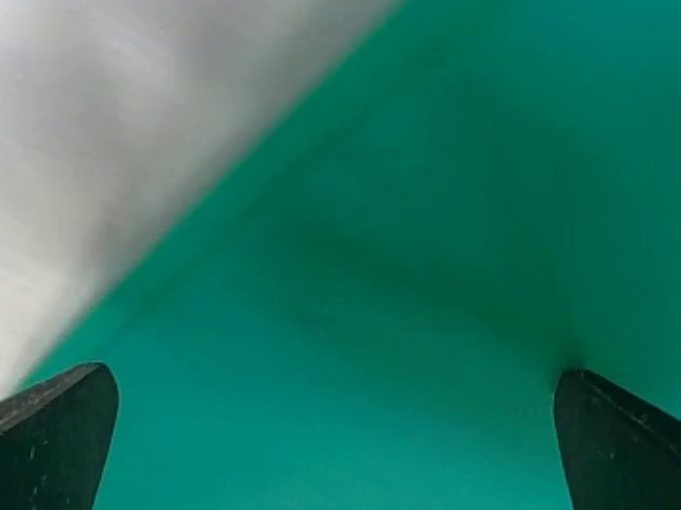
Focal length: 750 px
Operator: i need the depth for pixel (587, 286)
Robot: approximately 14.8 cm
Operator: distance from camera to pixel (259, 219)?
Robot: approximately 15.0 cm
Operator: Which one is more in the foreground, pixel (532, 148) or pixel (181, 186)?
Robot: pixel (532, 148)
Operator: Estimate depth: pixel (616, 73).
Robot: approximately 12.6 cm
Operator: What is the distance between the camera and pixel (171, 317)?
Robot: approximately 16.4 cm
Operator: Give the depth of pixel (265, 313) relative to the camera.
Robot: approximately 16.0 cm
